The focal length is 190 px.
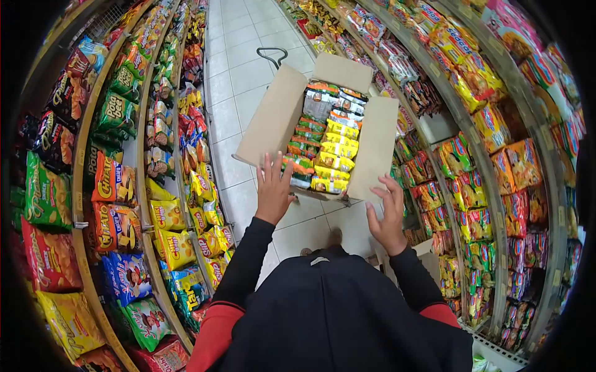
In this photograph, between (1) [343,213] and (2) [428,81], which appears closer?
(2) [428,81]

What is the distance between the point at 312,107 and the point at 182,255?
31.10 inches

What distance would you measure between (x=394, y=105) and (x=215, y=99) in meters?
1.690

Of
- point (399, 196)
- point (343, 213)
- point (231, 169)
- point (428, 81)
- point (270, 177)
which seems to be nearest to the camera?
point (399, 196)

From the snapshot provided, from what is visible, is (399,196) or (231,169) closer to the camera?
(399,196)

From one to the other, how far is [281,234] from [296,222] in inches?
5.56

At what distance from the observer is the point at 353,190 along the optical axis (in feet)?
1.605

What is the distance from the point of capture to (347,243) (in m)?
1.178

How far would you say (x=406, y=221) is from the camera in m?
1.070

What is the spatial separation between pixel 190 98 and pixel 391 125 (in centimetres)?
157.6

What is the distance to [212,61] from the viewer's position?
1.798 meters

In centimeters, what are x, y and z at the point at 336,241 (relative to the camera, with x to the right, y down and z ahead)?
(24.3, 40.3, 123.8)

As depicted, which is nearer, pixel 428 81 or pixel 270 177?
pixel 270 177

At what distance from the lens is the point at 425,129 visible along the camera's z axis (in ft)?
2.136

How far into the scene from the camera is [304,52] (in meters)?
1.717

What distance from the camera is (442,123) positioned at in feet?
2.197

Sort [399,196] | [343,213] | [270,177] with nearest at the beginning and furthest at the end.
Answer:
[399,196]
[270,177]
[343,213]

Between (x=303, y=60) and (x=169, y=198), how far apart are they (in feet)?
6.051

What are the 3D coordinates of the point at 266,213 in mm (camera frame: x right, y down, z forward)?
(-74, 67, 408)

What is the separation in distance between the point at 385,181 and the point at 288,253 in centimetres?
111.0

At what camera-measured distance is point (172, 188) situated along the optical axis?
2.849 ft

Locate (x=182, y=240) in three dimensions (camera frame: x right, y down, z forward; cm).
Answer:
(-52.0, 25.3, 69.4)

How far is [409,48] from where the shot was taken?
0.487 meters
